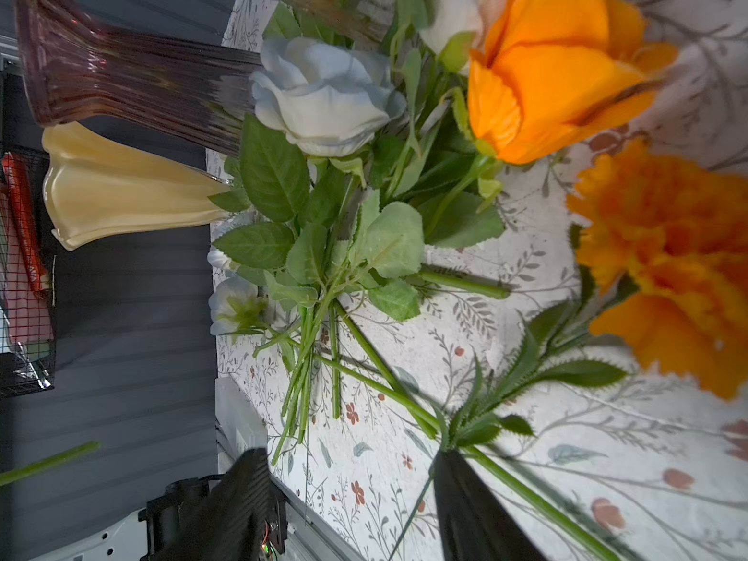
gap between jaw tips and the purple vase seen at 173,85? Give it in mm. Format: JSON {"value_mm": 305}
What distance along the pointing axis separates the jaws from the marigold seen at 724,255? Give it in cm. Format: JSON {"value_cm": 0.6}
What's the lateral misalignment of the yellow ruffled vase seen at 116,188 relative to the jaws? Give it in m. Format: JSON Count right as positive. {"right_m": -0.274}
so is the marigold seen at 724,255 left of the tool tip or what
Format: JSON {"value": false}
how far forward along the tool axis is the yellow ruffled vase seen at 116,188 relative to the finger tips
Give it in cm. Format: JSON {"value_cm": 31.0}
